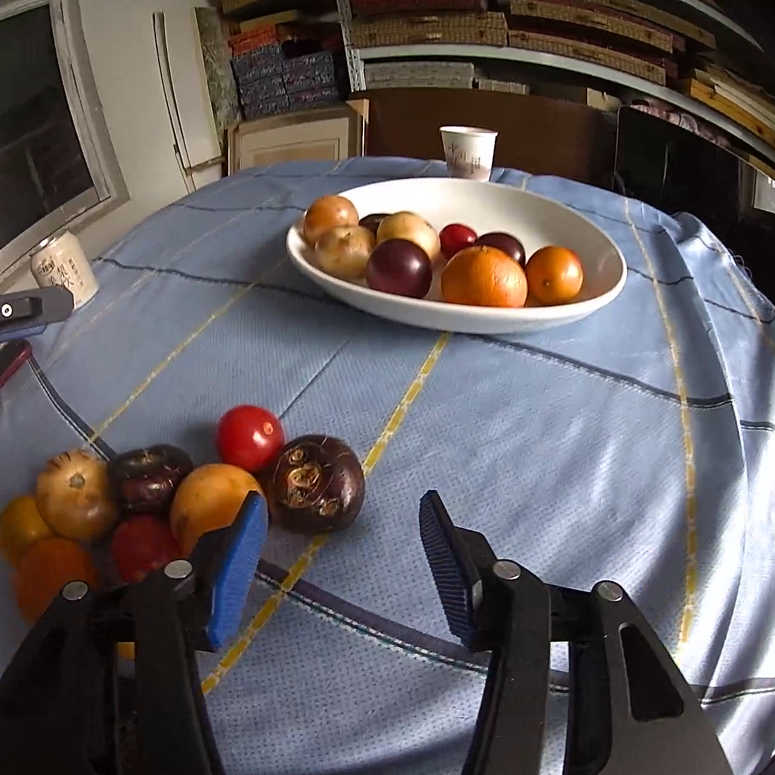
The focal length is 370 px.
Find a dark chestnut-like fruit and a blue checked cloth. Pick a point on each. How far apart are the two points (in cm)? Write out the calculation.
Dark chestnut-like fruit: at (317, 480), depth ≈ 13.4 cm
Blue checked cloth: at (641, 445), depth ≈ 14.0 cm
Difference across the image ≈ 16.0 cm
Depth difference = 14.0 − 13.4 = 0.6 cm
Straight-line distance = √(difference across the image² + depth difference²) = √(16.0² + 0.6²) = 16.0 cm
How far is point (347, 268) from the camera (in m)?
0.228
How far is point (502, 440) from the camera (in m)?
0.158
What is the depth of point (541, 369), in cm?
18.2
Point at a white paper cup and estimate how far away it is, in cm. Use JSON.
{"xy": [469, 146], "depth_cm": 34.2}
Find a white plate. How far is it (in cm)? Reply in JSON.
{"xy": [539, 222], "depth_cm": 27.7}
